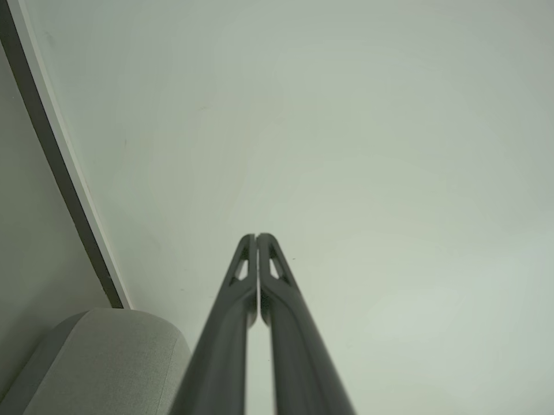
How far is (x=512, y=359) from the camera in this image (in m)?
1.135

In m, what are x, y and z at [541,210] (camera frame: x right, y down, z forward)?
(0.662, 0.007, 0.743)

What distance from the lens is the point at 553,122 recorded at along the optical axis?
621 mm

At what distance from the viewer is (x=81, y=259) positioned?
0.735 meters

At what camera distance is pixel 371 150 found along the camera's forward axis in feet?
2.109

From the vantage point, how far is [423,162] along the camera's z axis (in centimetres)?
66.3

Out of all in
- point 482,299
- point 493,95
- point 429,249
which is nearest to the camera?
point 493,95

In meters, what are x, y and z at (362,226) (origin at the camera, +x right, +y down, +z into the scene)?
(0.221, 0.051, 0.754)

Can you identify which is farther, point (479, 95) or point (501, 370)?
point (501, 370)

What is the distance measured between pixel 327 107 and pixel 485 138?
34.8 centimetres

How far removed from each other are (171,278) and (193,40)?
63.8 cm

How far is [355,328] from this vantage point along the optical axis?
986 millimetres

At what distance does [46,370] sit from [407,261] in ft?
2.936

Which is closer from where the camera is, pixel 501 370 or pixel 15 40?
pixel 15 40

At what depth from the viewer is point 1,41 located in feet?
1.573

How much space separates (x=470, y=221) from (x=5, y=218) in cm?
105.9

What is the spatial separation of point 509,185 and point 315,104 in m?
0.509

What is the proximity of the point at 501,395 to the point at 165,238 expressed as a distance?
164.2 cm

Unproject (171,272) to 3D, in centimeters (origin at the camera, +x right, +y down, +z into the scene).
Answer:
(-31.8, 19.8, 81.9)

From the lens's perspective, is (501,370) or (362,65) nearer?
(362,65)

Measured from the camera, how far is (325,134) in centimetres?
62.0

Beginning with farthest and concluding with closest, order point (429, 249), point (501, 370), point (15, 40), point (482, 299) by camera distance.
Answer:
point (501, 370) → point (482, 299) → point (429, 249) → point (15, 40)

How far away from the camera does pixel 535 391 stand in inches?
50.81
